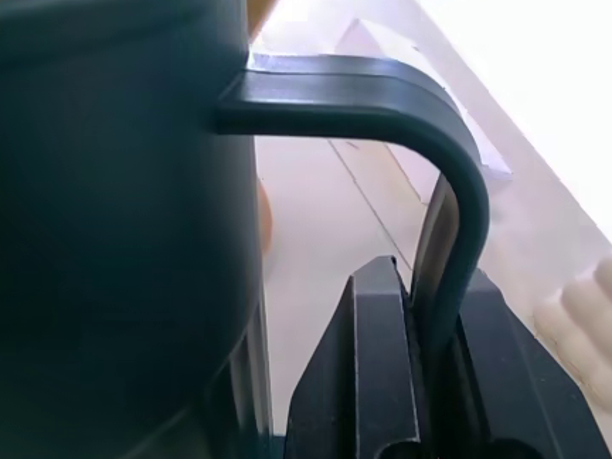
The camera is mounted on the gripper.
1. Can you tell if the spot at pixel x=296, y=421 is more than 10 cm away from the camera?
nope
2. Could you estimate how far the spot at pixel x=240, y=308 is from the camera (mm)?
81
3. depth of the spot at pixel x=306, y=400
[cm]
6
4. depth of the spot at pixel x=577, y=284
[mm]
382
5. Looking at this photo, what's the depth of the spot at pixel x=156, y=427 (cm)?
8
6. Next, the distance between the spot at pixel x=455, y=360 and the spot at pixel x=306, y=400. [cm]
2
